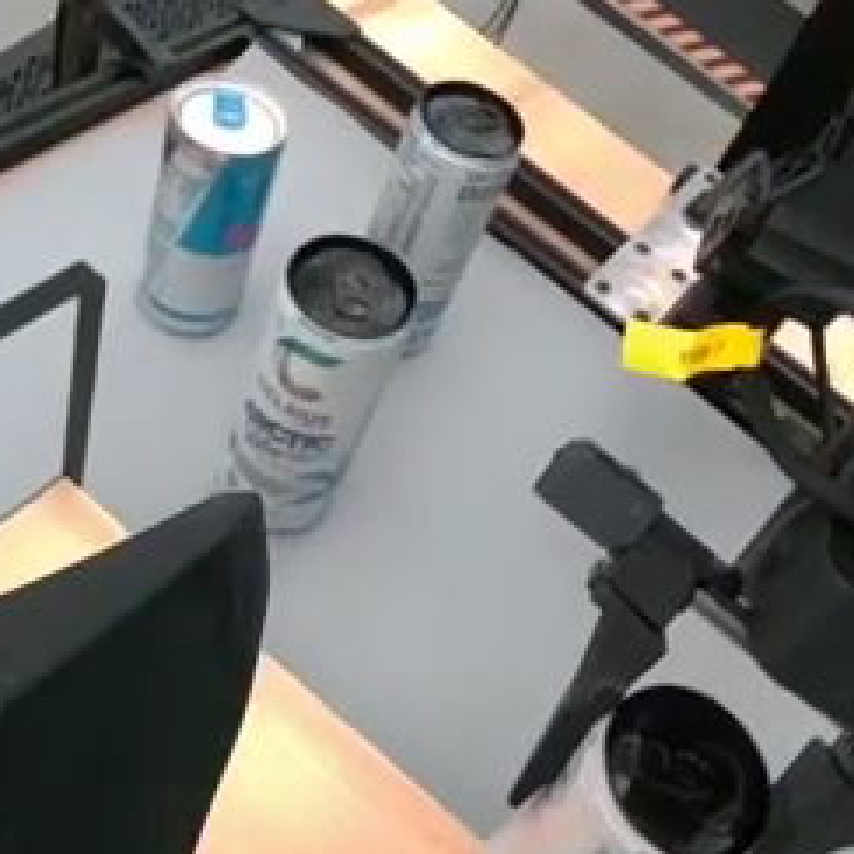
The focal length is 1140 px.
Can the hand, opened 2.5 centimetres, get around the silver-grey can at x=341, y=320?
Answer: no
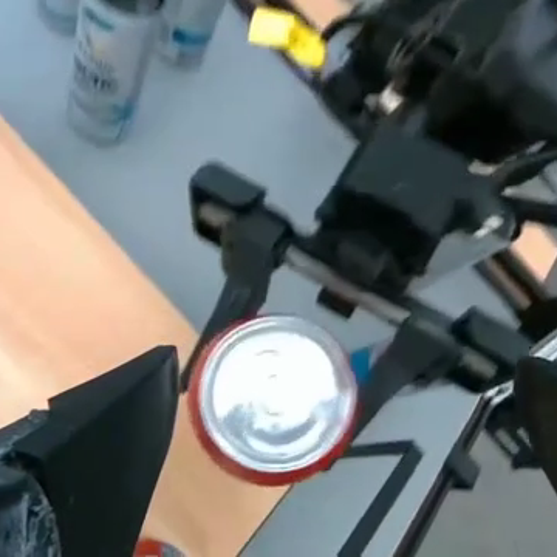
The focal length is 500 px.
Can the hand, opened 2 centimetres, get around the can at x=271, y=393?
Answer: no
